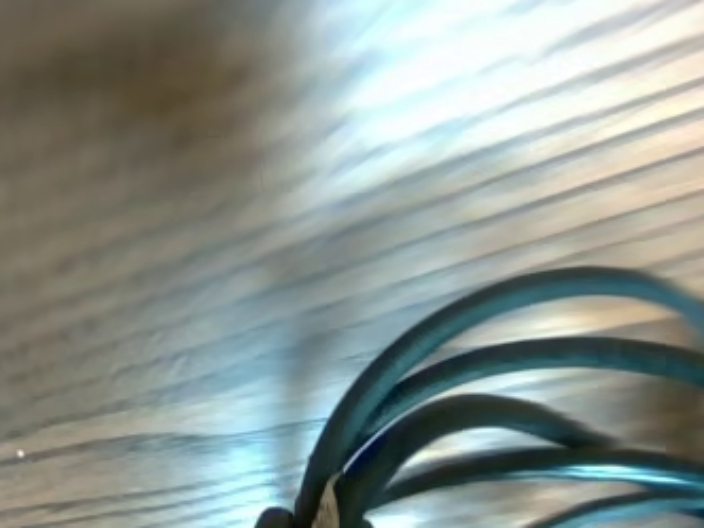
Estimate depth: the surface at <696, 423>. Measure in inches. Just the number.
7

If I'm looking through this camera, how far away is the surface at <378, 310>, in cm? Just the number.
15

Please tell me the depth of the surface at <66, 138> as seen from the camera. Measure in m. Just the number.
0.13

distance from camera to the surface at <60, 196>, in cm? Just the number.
13

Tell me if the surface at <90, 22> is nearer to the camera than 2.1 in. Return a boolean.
false

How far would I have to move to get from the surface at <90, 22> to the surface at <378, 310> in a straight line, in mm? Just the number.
81

